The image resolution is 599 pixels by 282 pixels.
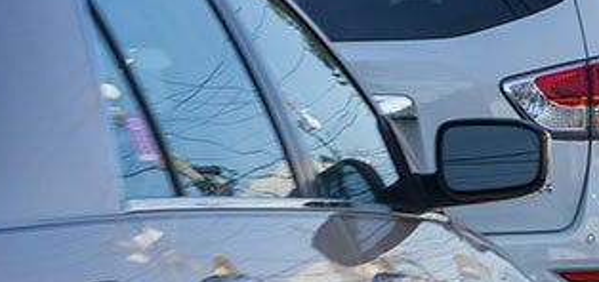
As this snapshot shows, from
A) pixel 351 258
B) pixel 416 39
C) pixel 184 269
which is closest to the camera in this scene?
pixel 184 269

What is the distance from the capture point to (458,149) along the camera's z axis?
177 inches

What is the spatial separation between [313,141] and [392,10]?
248cm

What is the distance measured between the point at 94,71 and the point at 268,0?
1297 mm

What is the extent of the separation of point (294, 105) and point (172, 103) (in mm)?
693

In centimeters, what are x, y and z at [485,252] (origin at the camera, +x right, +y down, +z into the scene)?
(37, 22, 486)

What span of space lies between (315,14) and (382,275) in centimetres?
267

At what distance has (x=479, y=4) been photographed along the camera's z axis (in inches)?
259

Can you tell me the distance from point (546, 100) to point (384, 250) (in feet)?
8.00

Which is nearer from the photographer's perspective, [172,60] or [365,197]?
[172,60]

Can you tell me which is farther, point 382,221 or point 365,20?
point 365,20

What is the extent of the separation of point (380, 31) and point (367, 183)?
2224 mm

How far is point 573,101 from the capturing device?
6.48m

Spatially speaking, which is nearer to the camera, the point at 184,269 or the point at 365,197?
the point at 184,269

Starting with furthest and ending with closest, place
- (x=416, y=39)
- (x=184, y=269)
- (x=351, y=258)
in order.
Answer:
(x=416, y=39) > (x=351, y=258) > (x=184, y=269)

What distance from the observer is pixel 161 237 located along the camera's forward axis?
302cm

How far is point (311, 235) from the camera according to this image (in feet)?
12.1

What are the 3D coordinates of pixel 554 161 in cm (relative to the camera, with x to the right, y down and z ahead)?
(68, 5, 649)

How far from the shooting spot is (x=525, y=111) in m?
6.44

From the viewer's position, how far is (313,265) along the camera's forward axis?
142 inches

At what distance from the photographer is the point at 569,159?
648 cm

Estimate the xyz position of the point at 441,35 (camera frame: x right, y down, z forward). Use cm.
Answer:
(38, -29, 652)

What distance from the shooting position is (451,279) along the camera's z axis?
4.44 meters
